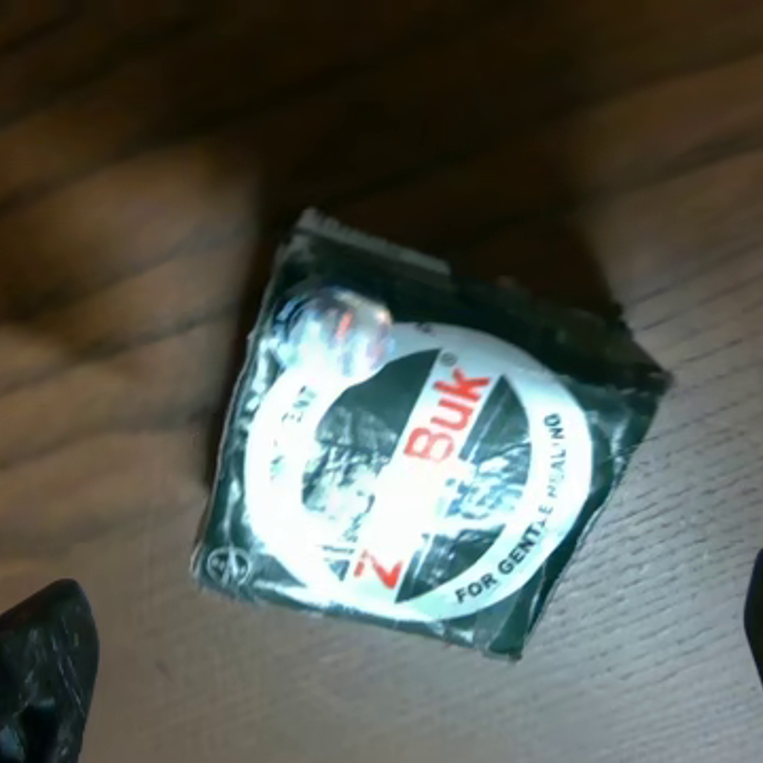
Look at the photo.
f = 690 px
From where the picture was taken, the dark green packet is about ten centimetres away.
